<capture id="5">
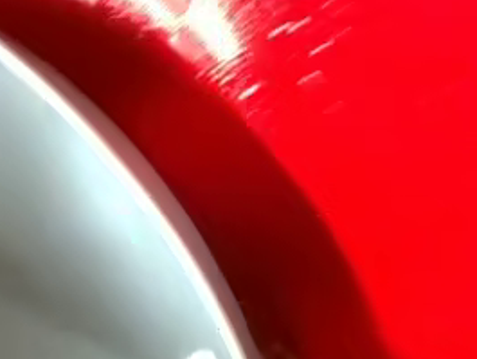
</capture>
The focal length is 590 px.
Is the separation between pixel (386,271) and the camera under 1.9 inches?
nope
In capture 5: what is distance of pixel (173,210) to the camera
Looks like 3.6 inches.
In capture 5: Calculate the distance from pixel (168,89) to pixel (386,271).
Close to 1.7 inches.
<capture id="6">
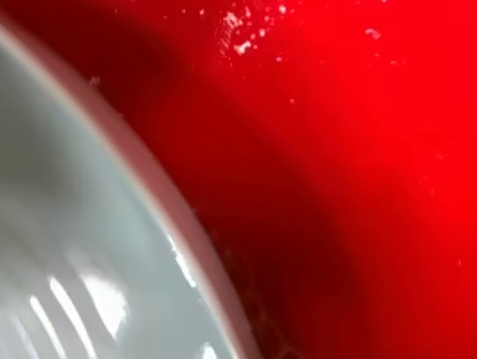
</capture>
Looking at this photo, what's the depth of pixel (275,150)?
Roughly 3.4 inches.
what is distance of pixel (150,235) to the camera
Pixel (150,235) sits about 3.7 inches away.
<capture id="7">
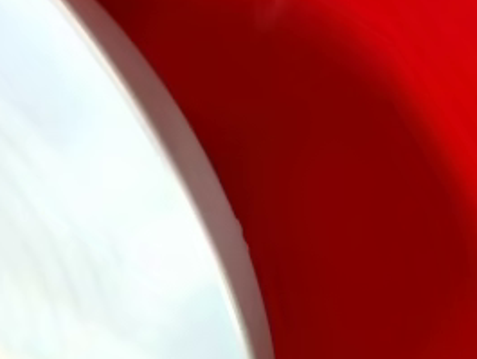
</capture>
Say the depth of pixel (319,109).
That's 4.5 inches.
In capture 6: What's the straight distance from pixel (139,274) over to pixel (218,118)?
About 1.1 inches.
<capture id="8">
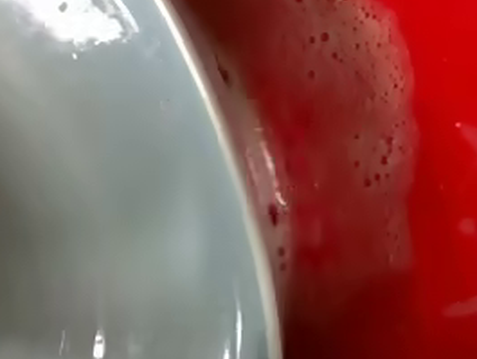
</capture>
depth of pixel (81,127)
3.9 inches.
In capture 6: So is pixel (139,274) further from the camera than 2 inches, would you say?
yep
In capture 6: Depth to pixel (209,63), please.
Looks like 3.4 inches.
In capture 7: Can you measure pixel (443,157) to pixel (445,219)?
0.5 inches or so.
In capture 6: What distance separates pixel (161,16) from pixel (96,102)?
Around 0.7 inches, point to point.
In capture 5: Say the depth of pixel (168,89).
That's 3.5 inches.
